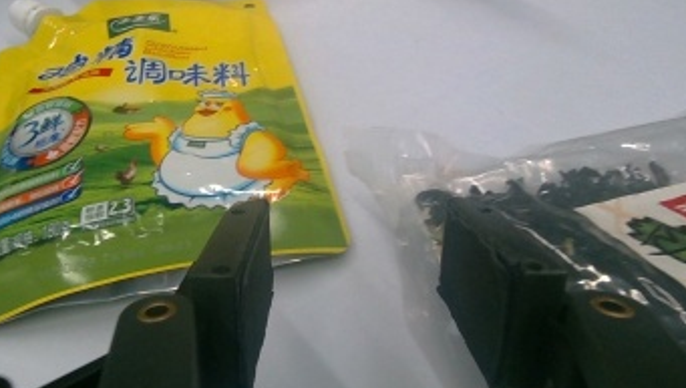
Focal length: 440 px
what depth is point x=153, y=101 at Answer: 196 mm.
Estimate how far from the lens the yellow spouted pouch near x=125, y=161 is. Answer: 166 mm.
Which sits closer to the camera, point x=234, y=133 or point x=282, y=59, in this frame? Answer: Point x=234, y=133.
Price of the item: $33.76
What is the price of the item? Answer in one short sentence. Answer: The item costs $33.76.
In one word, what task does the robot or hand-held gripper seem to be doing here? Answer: Grasping
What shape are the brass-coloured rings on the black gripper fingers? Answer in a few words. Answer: Round, like small rings
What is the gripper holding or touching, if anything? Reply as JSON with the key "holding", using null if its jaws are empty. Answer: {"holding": null}
